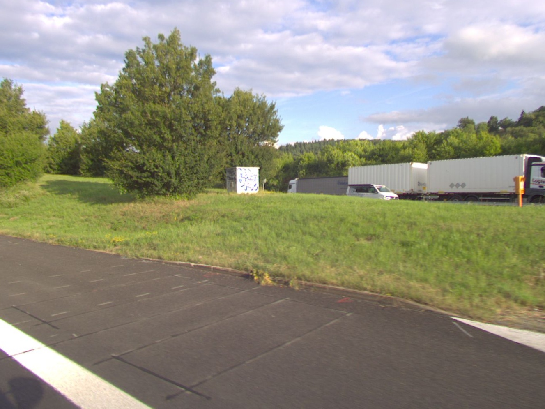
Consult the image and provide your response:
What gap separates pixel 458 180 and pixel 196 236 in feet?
91.0

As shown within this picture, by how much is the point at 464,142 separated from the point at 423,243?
7601 cm

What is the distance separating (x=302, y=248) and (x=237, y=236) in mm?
2368

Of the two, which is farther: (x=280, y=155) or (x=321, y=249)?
(x=280, y=155)

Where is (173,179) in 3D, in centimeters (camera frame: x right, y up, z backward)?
(-427, 103, -1743)

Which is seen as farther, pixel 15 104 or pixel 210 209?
pixel 15 104

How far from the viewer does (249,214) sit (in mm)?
14584

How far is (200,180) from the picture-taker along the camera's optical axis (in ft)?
62.0

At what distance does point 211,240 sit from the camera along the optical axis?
10323 mm

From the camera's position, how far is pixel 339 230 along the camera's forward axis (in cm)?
1035

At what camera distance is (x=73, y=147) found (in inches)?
2124

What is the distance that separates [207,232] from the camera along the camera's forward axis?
36.0ft

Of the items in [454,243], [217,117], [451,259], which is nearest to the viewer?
[451,259]

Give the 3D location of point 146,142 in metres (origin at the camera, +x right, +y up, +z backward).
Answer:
(-5.30, 2.54, -16.93)

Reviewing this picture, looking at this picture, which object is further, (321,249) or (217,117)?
(217,117)

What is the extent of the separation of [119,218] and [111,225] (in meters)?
0.71

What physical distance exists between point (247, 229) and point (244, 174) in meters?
11.2

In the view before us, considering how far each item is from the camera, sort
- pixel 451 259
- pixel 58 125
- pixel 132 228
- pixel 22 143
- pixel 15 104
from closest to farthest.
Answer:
pixel 451 259
pixel 132 228
pixel 22 143
pixel 15 104
pixel 58 125

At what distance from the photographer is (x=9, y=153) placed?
2881cm

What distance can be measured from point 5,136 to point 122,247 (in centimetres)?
2723

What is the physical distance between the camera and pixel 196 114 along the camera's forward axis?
675 inches

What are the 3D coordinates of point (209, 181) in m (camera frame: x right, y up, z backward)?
(-3.07, 1.09, -19.74)

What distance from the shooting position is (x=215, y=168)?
18653mm
